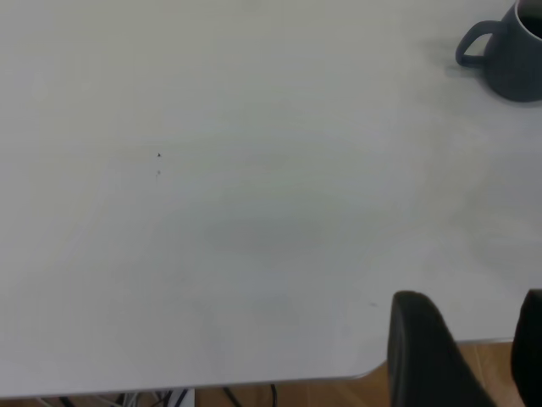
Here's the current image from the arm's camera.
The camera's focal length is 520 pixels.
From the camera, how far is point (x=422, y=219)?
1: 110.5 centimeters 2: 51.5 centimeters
2
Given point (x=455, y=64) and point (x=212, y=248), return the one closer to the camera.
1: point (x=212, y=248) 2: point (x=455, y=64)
1
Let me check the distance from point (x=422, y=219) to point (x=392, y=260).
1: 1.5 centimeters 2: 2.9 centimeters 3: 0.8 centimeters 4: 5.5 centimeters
4
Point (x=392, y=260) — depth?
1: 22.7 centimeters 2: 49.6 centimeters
2
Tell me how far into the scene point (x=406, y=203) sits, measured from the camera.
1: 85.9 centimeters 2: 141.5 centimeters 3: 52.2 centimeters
3
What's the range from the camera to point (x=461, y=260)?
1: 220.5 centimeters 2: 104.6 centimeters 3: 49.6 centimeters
3
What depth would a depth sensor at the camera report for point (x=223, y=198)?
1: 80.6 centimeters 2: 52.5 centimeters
2
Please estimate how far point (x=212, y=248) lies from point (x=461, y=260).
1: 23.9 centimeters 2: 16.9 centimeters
1
